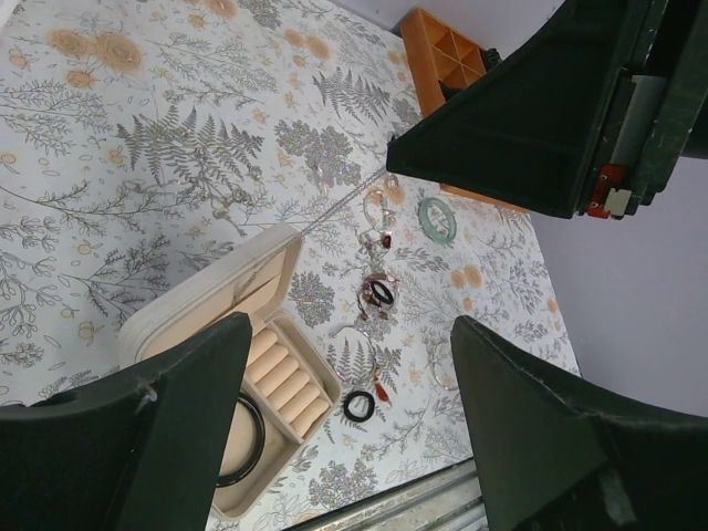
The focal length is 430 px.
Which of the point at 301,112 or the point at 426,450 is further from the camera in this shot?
the point at 301,112

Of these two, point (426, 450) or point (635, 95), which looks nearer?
point (635, 95)

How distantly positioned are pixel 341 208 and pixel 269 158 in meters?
0.107

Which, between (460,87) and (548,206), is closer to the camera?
(548,206)

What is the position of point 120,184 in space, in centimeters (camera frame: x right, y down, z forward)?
(-21.3, -7.8, 38.3)

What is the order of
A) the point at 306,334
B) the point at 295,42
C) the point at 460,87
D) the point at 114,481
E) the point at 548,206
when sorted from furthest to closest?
the point at 460,87 → the point at 295,42 → the point at 306,334 → the point at 548,206 → the point at 114,481

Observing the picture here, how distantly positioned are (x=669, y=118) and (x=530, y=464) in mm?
112

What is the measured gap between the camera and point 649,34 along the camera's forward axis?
0.124m

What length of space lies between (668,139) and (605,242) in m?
0.777

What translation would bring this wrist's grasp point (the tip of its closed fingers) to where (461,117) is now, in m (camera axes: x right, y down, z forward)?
(0.045, -0.079, 0.020)

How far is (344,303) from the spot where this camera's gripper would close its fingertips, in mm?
347

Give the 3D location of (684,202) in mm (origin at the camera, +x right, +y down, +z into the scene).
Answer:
(554, -116, 719)

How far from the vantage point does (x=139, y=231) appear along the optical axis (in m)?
0.381

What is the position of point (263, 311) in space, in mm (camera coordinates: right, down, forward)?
(-86, 37, 400)

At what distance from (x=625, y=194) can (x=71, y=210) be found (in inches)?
15.29

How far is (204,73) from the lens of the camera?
482 millimetres

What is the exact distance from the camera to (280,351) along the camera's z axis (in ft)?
1.319

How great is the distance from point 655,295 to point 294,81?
70.0 cm

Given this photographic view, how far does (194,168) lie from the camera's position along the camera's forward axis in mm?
435

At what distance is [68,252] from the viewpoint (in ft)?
1.117

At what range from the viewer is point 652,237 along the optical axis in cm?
75.4

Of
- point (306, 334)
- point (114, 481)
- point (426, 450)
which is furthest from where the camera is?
point (426, 450)

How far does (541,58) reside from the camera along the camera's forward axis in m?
0.148

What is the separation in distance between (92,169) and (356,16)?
537mm

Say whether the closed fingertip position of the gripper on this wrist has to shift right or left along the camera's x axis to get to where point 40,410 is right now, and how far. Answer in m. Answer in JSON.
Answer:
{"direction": "left", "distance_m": 0.043}

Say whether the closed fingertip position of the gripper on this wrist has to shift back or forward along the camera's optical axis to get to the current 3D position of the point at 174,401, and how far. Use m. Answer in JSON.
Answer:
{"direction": "back", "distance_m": 0.059}

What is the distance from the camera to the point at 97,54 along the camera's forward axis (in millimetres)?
411
